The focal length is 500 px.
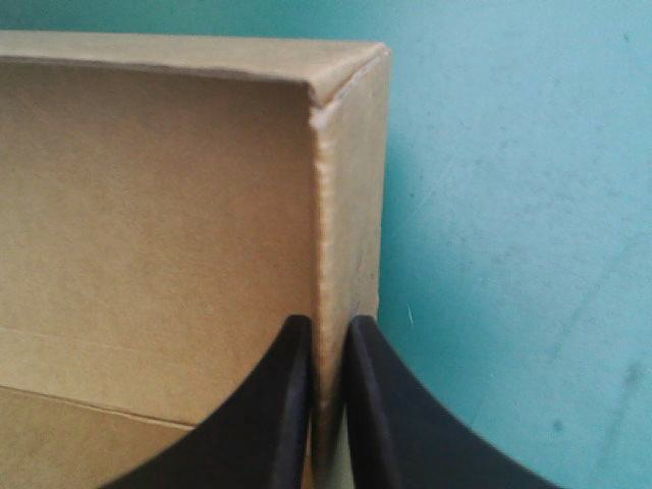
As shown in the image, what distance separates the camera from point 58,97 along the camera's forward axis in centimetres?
16.8

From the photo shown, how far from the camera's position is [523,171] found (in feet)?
0.745

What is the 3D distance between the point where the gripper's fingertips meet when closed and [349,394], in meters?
0.016

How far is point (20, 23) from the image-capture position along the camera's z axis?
287 mm

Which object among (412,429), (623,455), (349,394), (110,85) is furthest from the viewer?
(623,455)

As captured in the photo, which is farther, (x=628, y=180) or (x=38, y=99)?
(x=628, y=180)

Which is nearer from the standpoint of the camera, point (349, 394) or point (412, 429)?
point (412, 429)

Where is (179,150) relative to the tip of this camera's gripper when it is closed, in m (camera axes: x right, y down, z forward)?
(-0.049, -0.055, 0.044)

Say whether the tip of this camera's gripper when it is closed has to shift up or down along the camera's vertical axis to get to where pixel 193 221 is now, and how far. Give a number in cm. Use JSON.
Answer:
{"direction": "up", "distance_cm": 3.2}

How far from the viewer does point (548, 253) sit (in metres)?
0.222

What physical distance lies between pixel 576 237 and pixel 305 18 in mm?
164

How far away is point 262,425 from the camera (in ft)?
0.244

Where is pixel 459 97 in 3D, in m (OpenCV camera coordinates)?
(0.063, -0.058, 0.235)

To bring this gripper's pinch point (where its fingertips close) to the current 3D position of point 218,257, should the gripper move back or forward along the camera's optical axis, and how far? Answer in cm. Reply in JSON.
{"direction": "forward", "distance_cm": 6.1}

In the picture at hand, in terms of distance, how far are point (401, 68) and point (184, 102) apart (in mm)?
122

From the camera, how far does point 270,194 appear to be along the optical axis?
0.547 ft

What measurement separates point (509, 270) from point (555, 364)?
0.044 meters

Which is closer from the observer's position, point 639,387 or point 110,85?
point 110,85

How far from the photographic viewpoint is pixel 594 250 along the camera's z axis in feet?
0.717

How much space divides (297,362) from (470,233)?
0.505 feet

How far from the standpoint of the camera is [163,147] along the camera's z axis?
0.548 ft

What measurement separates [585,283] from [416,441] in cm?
17.8

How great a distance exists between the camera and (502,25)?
234 millimetres

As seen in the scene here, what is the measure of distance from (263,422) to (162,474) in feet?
0.058

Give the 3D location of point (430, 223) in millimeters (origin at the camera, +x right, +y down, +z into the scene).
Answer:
(49, 1, 234)

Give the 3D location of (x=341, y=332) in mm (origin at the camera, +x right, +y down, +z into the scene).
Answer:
(4, 24, 106)

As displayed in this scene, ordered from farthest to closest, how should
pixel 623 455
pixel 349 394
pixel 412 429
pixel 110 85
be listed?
pixel 623 455, pixel 110 85, pixel 349 394, pixel 412 429
